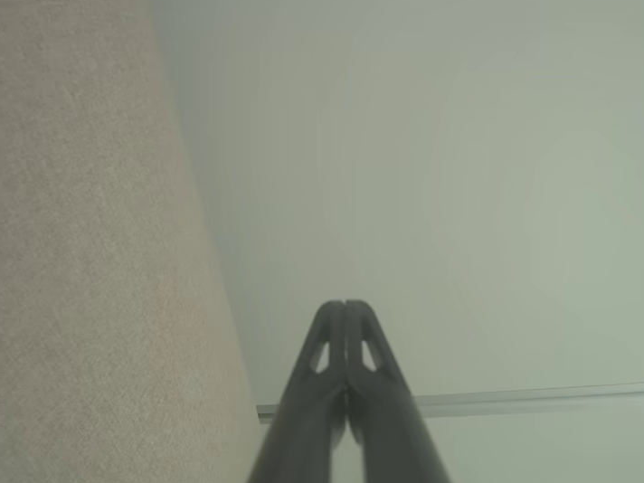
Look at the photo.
distance camera pixel (x=95, y=355)
0.220 m

Is the distance from the camera to pixel (x=478, y=207) smaller than the distance from the camera to pixel (x=63, y=482)?
no

what's the gap in depth from pixel (x=208, y=282) to pixel (x=398, y=331)
0.409 m

closer to camera: pixel (x=77, y=25) or pixel (x=279, y=75)?
pixel (x=77, y=25)

Distance from pixel (x=77, y=25) to pixel (x=279, y=75)?
0.432 m

Give the 3D distance separating pixel (x=398, y=331) and pixel (x=208, y=282).
0.497 m

